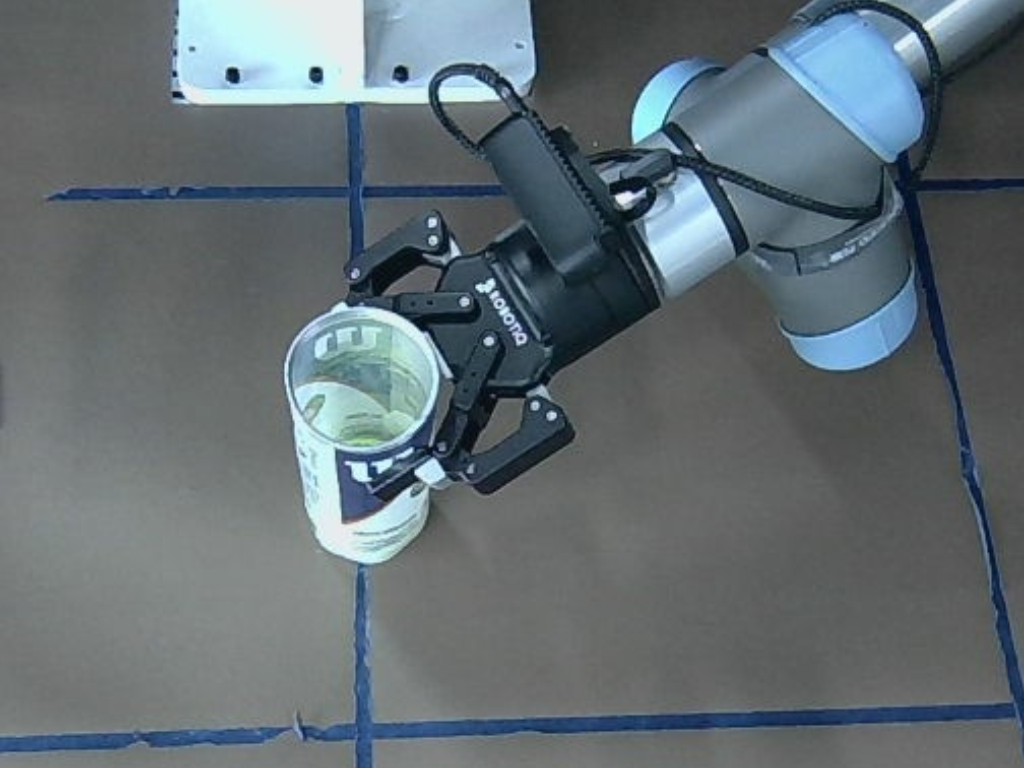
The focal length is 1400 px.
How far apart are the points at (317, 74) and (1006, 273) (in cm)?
51.3
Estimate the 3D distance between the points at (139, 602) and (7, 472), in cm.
12.6
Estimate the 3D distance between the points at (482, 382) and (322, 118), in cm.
41.0
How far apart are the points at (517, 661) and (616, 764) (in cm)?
8.7
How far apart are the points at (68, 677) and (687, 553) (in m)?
0.390
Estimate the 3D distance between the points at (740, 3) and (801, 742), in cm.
59.0
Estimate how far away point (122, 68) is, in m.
1.027
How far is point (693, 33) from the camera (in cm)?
107.0
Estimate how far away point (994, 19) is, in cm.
81.8
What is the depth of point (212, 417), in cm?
91.6
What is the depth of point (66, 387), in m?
0.921
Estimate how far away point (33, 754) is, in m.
0.820
